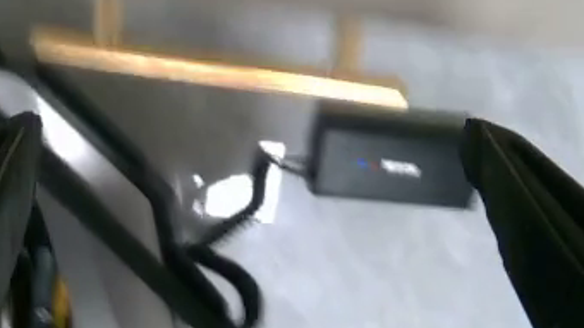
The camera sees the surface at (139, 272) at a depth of 46.1 centimeters.
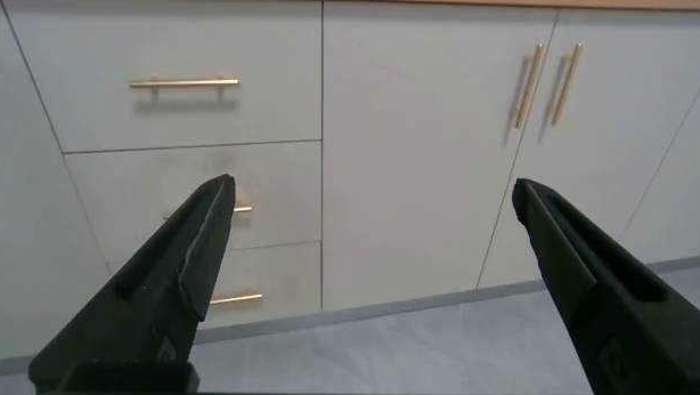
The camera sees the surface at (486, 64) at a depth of 61.7 centimeters.
